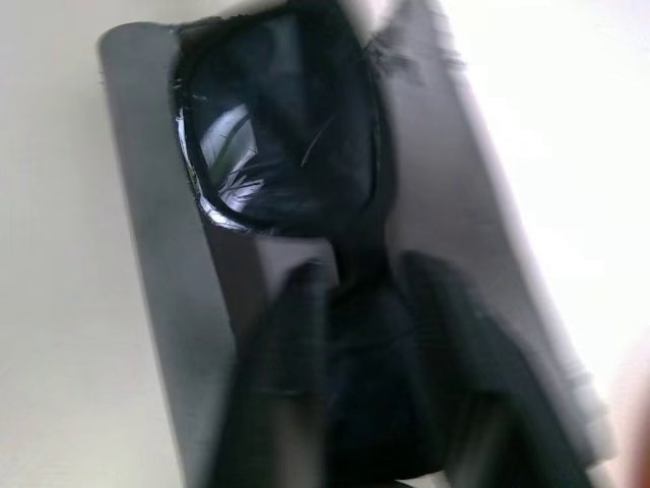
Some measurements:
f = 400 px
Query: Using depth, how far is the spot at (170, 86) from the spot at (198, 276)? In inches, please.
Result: Approximately 1.9 inches
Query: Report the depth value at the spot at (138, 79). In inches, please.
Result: Approximately 3.9 inches
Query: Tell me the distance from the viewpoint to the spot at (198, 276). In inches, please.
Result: Approximately 3.9 inches
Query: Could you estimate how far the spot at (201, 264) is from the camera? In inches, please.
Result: Approximately 3.9 inches
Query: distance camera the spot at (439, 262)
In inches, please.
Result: Approximately 3.4 inches
